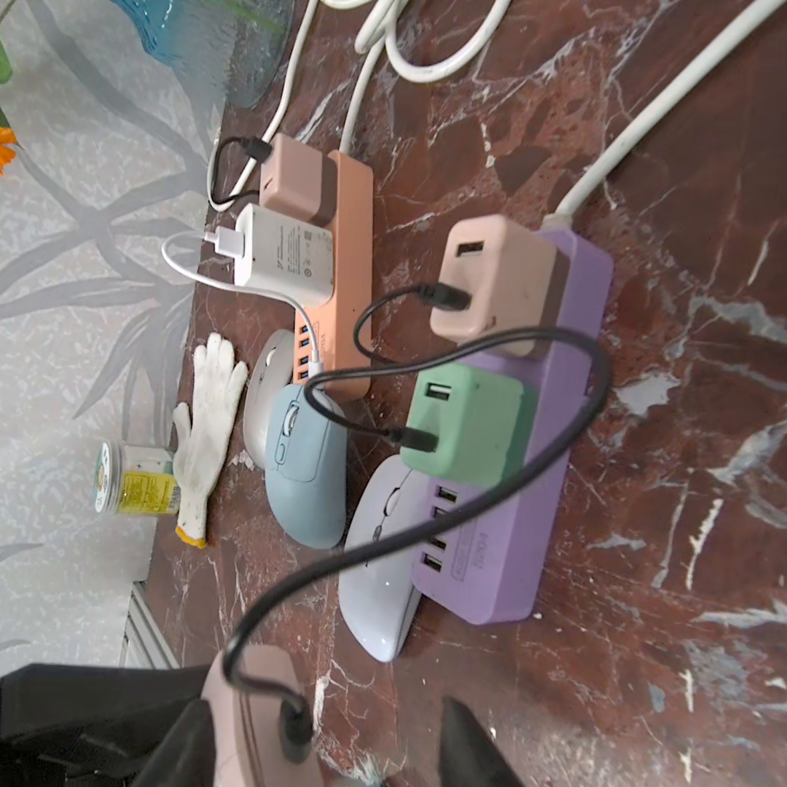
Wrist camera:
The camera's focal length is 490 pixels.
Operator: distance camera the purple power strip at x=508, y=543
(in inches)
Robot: 8.0 in
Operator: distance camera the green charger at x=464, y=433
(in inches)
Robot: 6.9 in
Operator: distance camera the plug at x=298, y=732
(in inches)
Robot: 4.5 in
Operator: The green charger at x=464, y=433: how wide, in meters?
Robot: 0.050 m
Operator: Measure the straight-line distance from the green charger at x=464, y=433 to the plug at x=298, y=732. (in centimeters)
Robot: 10.6 cm
